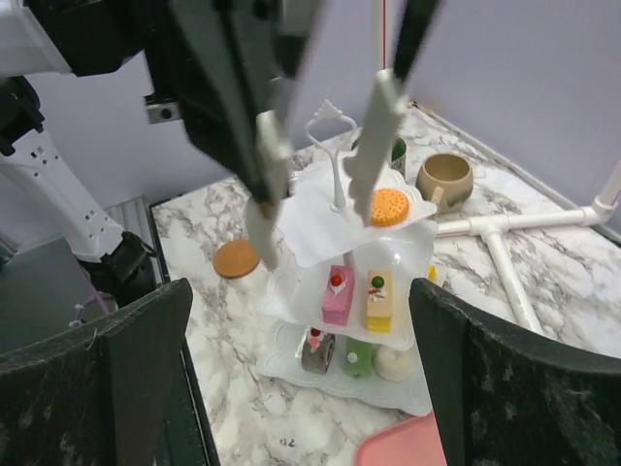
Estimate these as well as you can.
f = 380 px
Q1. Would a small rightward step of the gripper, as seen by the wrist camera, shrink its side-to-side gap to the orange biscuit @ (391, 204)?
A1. yes

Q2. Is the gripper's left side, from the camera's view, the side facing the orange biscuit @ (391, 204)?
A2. no

